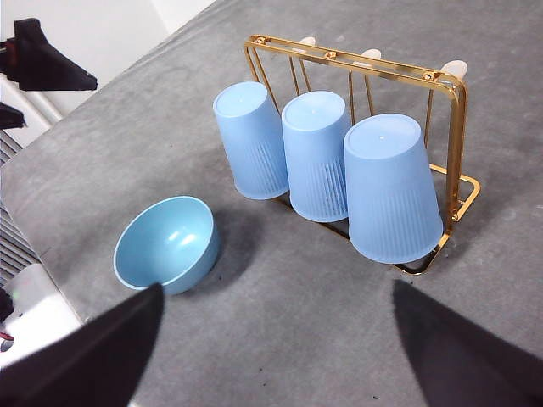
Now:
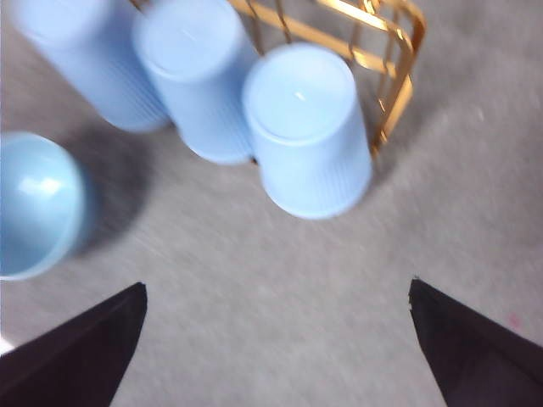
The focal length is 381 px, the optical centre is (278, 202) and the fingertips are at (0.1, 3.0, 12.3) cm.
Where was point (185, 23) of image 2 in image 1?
[311, 105]
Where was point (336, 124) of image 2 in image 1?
[407, 149]
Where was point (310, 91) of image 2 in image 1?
[389, 133]
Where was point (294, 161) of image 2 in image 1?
[376, 179]
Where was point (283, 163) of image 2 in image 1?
[367, 182]
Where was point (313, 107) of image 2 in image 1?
[390, 142]
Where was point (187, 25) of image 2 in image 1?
[313, 106]
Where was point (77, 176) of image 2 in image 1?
[211, 229]
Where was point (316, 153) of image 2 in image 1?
[392, 171]
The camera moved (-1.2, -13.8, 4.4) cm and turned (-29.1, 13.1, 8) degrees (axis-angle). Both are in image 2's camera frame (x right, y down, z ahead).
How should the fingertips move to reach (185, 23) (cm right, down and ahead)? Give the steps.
In image 1: (311, 105)
Lens distortion: small
Without the rotation = (311, 105) rotated by (29.1, -13.1, -8) degrees = (182, -160)
Shift in y = -160 − 23 = -183 px
Pixels from centre = -160 − 202 = -362 px
Depth = (focal length × move down − pixels from centre × move ahead) / shift = (381 × (-13.8) − (-362) × 4.4) / (-183) = (-5257.8 − (-1592.8)) / (-183) = -3665 / (-183) = 20.0 cm
Right of the camera = (x − centre x) × depth / focal length = (185 − 278) × 20.0 / 381 = -4.9 cm
Down from the camera = (y − centre y) × depth / focal length = (23 − 202) × 20.0 / 381 = -9.4 cm
Offset = (right, down, depth) − fingertips = (-4.9, -9.4, 20.0) − (0.1, 3.0, 12.3) = (-5.0, -12.4, 7.7) cm
Between the fingers? no
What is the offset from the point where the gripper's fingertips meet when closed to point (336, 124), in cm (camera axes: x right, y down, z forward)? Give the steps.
In image 1: (407, 149)
Lens distortion: small
Without the rotation = (407, 149) rotated by (29.1, -13.1, -8) degrees = (308, -92)
Shift in y = -92 − 124 = -216 px
Pixels from centre = -92 − 202 = -294 px
Depth = (focal length × move down − pixels from centre × move ahead) / shift = (381 × (-13.8) − (-294) × 4.4) / (-216) = (-5257.8 − (-1293.6)) / (-216) = -3964.2 / (-216) = 18.4 cm
Right of the camera = (x − centre x) × depth / focal length = (336 − 278) × 18.4 / 381 = 2.8 cm
Down from the camera = (y − centre y) × depth / focal length = (124 − 202) × 18.4 / 381 = -3.8 cm
Offset = (right, down, depth) − fingertips = (2.8, -3.8, 18.4) − (0.1, 3.0, 12.3) = (2.7, -6.8, 6.1) cm
Between the fingers? no
